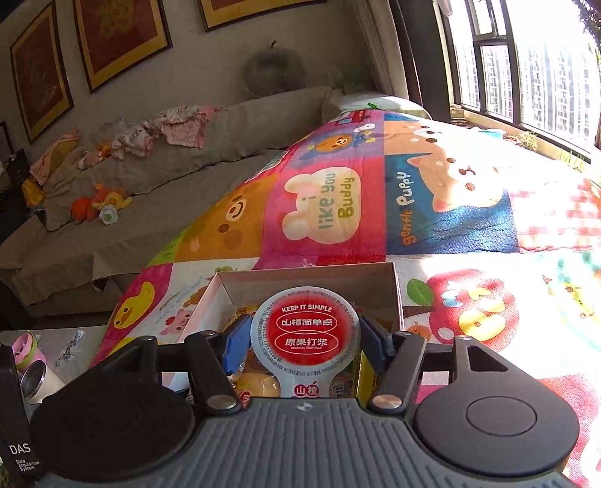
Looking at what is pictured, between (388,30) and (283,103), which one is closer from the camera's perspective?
(388,30)

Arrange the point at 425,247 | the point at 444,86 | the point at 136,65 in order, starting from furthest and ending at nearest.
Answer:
the point at 136,65, the point at 444,86, the point at 425,247

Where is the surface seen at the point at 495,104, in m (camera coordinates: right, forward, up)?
(2.200, 2.328, 1.726)

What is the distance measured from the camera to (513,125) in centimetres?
202.3

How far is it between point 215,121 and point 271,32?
0.594 m

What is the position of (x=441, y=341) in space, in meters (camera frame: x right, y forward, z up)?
(0.136, 0.247, -0.087)

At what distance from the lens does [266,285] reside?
304 millimetres

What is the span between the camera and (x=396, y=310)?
0.764 feet

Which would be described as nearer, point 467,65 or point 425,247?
point 425,247

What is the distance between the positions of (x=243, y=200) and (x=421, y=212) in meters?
0.313

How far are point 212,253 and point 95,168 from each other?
1.533 meters

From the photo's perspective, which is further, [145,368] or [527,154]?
[527,154]

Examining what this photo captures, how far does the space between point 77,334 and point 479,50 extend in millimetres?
4020

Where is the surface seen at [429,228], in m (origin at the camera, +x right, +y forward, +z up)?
(0.175, 0.366, 0.035)

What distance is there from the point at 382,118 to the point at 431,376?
0.588 meters

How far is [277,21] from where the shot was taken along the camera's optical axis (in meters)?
1.122

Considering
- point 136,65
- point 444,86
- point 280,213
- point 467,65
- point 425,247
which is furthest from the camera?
point 467,65

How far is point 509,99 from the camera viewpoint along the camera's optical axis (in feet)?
6.628

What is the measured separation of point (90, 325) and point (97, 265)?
40.6cm

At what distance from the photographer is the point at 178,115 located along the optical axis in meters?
1.222

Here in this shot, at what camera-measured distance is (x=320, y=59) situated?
4.021 feet

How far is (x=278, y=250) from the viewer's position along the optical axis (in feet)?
1.459

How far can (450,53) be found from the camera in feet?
8.834
